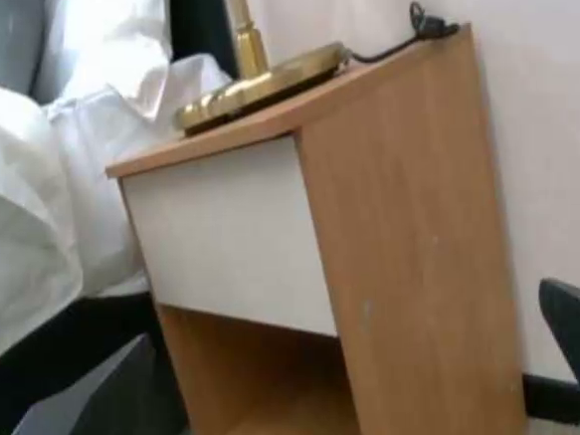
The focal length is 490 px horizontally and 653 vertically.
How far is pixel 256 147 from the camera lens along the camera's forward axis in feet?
1.465

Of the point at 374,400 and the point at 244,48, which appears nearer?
the point at 374,400

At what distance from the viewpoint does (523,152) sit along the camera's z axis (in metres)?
0.596

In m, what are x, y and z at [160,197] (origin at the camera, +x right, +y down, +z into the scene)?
(-0.157, -0.018, 0.603)

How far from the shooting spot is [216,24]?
925 mm

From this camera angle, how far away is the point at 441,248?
53.1 centimetres

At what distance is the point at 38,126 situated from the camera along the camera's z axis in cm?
60.9

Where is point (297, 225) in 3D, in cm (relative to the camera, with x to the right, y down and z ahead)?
(0.7, 0.6, 43.6)

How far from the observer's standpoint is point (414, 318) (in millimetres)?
499

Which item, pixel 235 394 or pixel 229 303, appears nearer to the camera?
pixel 229 303

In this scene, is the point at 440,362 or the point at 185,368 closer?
the point at 440,362

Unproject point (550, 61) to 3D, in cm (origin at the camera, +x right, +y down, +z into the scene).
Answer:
(29.9, -13.4, 54.7)

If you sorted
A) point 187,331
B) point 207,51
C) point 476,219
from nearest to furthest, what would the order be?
point 476,219, point 187,331, point 207,51

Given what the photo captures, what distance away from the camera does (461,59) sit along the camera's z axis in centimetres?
56.5

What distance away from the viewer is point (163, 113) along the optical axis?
2.669 feet

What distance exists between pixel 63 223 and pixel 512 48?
22.32 inches

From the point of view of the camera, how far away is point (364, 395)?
1.474 feet

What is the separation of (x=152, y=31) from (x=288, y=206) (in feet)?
1.734

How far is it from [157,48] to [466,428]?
0.652 metres

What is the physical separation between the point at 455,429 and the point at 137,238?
456mm

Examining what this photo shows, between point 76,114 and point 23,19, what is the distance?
7.12 inches

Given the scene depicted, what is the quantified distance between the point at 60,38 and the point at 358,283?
649 mm

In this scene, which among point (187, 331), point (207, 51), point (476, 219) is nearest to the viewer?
point (476, 219)
